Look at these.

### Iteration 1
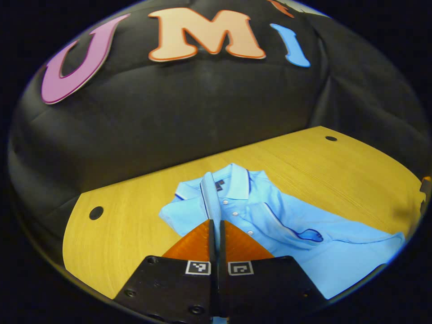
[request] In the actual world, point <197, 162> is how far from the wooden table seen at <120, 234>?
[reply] Approximately 28.5cm.

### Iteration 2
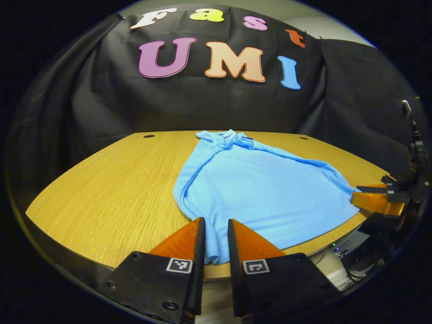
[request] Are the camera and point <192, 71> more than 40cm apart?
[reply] Yes.

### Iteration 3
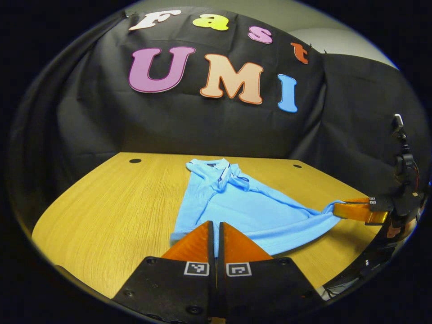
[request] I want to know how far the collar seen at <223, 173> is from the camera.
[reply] Approximately 46.4cm.
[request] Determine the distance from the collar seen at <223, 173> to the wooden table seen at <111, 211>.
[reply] Approximately 35.0cm.

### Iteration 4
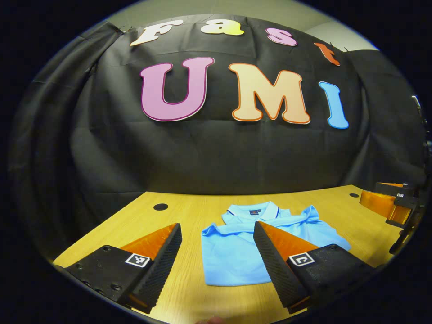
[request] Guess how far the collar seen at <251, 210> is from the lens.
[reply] Approximately 42.6cm.
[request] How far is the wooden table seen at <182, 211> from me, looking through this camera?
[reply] Approximately 41.9cm.
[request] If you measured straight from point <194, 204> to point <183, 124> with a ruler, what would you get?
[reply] Approximately 33.4cm.
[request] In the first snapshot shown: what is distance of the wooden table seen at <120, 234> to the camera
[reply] Approximately 18.6cm.
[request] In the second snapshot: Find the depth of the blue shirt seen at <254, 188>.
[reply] Approximately 22.9cm.
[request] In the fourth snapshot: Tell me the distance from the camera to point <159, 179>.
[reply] Approximately 56.0cm.
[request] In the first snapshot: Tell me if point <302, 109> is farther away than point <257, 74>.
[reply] Yes.
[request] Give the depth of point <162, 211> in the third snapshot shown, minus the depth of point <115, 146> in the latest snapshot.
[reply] -24.5cm.
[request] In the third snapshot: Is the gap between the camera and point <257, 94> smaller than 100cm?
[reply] Yes.
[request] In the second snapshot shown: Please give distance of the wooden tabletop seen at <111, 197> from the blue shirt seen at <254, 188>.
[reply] Approximately 23.8cm.
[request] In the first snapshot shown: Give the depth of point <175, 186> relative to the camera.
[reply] Approximately 31.4cm.
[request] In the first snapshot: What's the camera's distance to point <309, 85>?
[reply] Approximately 41.9cm.
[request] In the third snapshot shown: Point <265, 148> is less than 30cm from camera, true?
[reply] No.
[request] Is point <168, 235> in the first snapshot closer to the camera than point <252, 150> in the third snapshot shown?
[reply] Yes.
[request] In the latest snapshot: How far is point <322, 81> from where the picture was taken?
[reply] Approximately 44.8cm.
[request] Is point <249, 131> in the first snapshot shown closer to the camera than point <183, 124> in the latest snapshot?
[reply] Yes.
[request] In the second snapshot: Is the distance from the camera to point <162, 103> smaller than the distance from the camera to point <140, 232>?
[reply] No.
